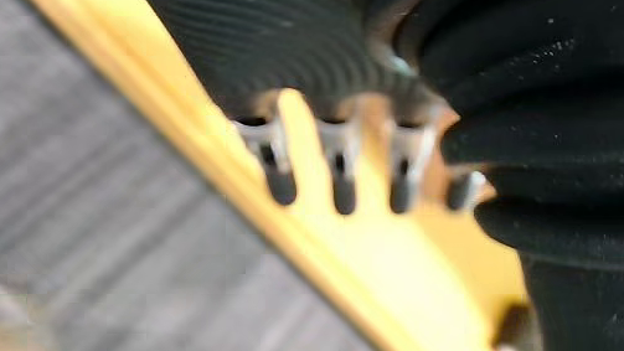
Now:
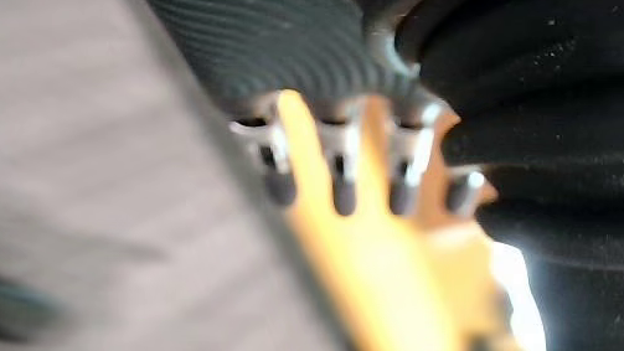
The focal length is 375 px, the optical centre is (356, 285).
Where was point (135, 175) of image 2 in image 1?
[83, 197]
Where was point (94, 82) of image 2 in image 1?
[5, 92]
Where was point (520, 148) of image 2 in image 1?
on the gripper
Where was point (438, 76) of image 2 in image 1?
on the gripper
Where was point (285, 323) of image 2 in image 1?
[298, 321]
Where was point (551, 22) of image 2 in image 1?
on the gripper
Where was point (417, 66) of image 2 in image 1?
on the gripper
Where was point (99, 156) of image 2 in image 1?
[34, 186]
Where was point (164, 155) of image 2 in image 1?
[112, 162]
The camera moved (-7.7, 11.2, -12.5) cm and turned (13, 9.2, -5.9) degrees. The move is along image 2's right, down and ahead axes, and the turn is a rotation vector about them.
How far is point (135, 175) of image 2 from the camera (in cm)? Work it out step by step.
In image 1: (83, 197)
Lens distortion: small
Without the rotation = (83, 197) rotated by (-13, -9.2, 5.9) degrees = (-1, 244)
Shift in x = -1 - 135 = -136 px
Pixels from centre = -1 - 356 = -357 px
Depth = (focal length · move right - pixels from centre · move ahead) / shift = (375 · (-7.7) - (-357) · (-12.5)) / (-136) = (-2887.5 - 4462.5) / (-136) = -7350 / (-136) = 54.0 cm
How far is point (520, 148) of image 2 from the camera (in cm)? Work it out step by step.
In image 1: it moves with the camera, so can't triangulate
Depth by eye ≈ 6.0 cm
